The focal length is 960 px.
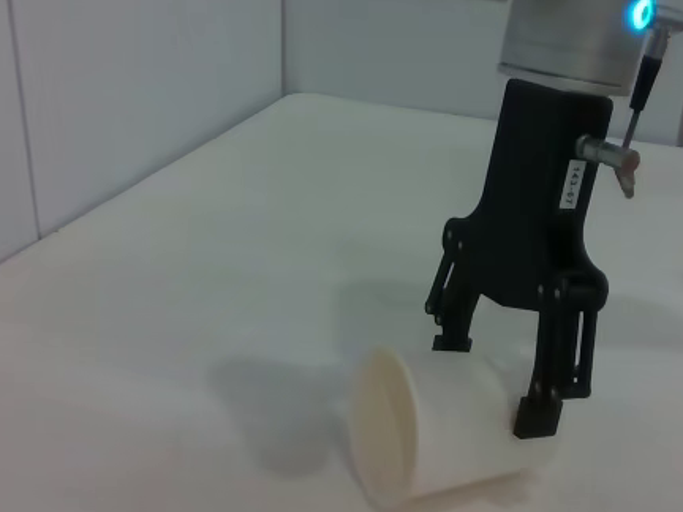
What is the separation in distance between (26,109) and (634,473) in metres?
0.428

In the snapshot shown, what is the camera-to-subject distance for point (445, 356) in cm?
43.7

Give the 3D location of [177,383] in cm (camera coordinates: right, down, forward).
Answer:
(-8.7, 6.8, 51.8)

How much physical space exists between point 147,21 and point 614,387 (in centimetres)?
43.6

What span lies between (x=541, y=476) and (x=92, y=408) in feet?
0.743

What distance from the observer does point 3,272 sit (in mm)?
621

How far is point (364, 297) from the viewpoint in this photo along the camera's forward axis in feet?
1.996

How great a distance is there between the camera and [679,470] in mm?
467

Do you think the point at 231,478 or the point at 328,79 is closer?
the point at 231,478

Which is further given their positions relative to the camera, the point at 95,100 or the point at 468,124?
the point at 468,124

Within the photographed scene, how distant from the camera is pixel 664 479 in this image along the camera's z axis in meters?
0.461

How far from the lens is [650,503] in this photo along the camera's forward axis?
446mm

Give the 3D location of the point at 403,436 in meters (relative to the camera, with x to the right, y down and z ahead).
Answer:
(0.027, 0.079, 0.420)

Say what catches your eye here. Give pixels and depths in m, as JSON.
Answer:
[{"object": "translucent whitish plastic cup", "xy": [416, 438], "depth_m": 0.409}]

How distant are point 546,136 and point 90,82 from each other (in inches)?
15.74

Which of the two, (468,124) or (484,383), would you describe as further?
(468,124)

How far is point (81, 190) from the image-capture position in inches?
27.34

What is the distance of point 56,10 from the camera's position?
63.1 centimetres
